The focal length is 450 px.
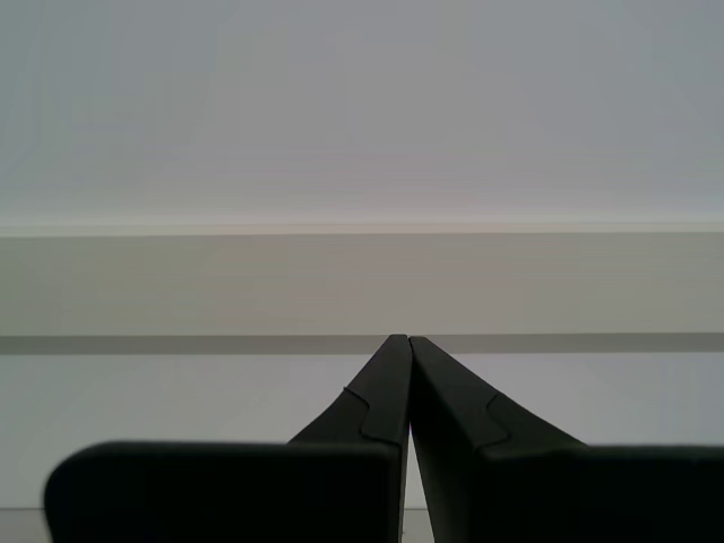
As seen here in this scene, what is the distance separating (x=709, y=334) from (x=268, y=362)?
16.60 inches

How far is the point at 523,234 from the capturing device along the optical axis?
39.2 centimetres

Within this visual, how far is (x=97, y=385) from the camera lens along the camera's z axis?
0.444 metres

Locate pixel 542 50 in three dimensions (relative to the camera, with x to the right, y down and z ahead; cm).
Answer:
(15.0, -18.2, 36.7)

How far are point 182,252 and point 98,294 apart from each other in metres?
0.095

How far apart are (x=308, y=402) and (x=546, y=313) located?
0.244 m

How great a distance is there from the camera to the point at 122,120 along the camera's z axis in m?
0.387

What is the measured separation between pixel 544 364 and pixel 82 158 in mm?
470

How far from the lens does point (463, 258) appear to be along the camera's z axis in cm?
40.0

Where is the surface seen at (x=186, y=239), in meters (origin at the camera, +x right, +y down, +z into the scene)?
(-0.158, -0.027, 0.399)

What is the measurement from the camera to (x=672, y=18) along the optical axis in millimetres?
358

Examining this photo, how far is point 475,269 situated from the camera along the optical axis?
40.2 cm

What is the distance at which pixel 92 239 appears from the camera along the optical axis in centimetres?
40.1

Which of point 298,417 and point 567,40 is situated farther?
point 298,417

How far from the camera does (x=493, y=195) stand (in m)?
0.400

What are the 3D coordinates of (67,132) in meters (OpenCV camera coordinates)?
(-0.262, -0.121, 0.392)

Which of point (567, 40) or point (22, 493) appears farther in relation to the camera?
point (22, 493)

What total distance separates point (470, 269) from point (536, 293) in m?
0.067

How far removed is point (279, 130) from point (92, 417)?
0.348m

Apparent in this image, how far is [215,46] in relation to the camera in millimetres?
370
